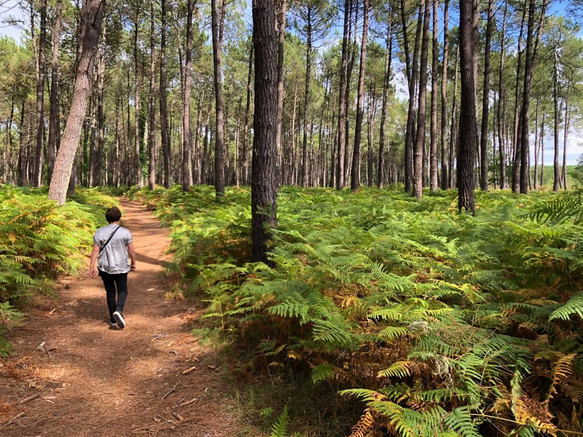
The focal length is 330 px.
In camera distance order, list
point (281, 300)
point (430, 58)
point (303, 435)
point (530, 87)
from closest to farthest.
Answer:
point (303, 435) < point (281, 300) < point (530, 87) < point (430, 58)

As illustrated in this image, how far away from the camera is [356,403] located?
257cm

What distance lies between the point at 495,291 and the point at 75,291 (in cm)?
647

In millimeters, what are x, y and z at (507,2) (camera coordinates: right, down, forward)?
(12994, -12994, 20000)

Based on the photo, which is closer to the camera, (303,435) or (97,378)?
(303,435)

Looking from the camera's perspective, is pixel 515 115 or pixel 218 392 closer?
pixel 218 392

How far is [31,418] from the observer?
9.11 feet

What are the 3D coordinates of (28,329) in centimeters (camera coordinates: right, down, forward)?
(-337, 142, 427)

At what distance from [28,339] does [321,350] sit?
12.3 feet

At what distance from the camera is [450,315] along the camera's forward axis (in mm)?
2768

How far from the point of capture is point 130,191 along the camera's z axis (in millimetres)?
23031

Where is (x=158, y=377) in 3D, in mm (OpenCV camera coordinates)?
(-1417, 1697, 3545)

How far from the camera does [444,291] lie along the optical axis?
304 centimetres

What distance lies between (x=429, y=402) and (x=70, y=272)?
6.81m

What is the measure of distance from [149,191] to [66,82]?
1138 centimetres

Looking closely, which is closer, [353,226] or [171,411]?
[171,411]

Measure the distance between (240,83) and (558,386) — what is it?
110 ft

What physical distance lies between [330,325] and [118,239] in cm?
366

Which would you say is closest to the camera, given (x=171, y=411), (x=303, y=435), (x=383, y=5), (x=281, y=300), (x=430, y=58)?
(x=303, y=435)

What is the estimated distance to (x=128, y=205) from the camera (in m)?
18.5

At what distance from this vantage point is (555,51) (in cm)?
1817

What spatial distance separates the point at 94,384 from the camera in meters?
3.37

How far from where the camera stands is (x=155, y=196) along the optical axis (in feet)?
59.7
